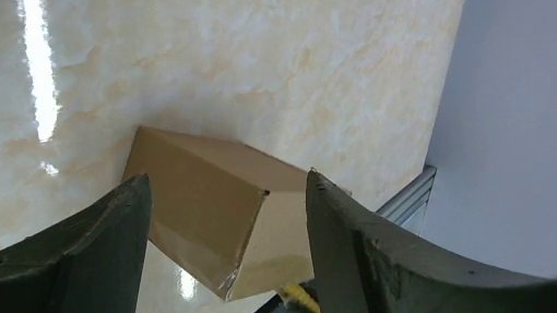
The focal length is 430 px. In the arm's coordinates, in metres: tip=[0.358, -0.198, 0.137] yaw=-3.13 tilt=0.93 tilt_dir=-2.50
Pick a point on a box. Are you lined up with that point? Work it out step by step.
Box: at (229, 202)
Where the gripper would land if lowered vertically: (62, 109)
Gap right in the image ≈ 0.044 m
Gap up in the image ≈ -0.044 m
Image right, in the arm's axes = (cos(yaw), sin(yaw)) = (cos(-3.13), sin(-3.13)) = (-1.000, -0.012)
Image up, in the arm's axes = (-sin(yaw), cos(yaw)) = (0.012, -1.000)
Move = gap right × image right + gap up × image up = 0.044 × (-1.000, -0.012) + (-0.044) × (0.012, -1.000) = (-0.045, 0.043) m
New position = tip + move = (0.358, -0.198) + (-0.045, 0.043) = (0.313, -0.155) m
Length of the move = √((-0.045)² + 0.043²) = 0.062 m
Lined up (within 0.02 m)? 0.062 ≥ 0.02, so no
